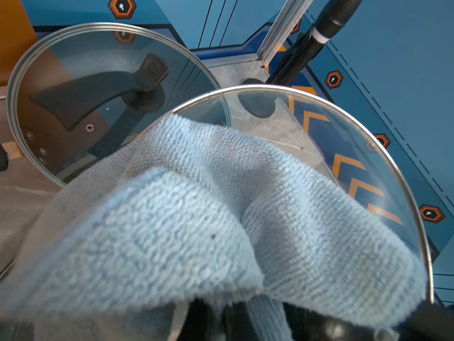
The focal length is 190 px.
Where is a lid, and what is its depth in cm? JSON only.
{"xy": [100, 77], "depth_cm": 20.3}
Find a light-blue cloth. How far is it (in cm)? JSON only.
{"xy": [200, 214], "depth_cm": 6.3}
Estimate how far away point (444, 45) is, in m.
0.37
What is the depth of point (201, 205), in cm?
6.3
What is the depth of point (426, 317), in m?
0.06
